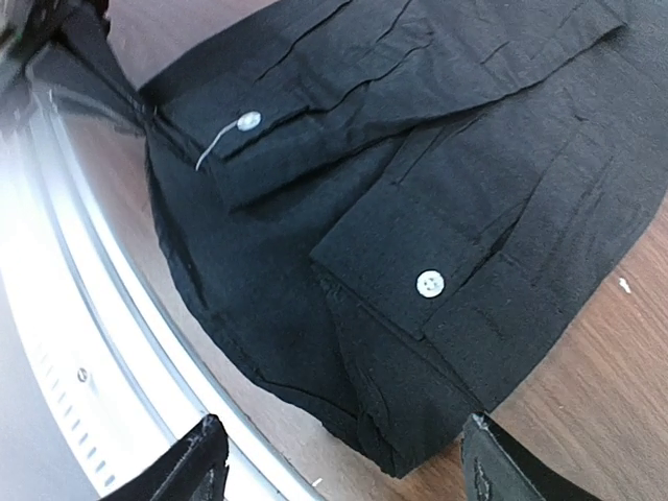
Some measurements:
Would the black cloth at (478, 143) need to be nudged right or left to be horizontally centred in the image?
=> left
would sliding the white button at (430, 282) to the right take it further from the gripper? Reply YES or NO.
=> YES
is the black cloth at (478, 143) down or up from the white button in the frame
=> up
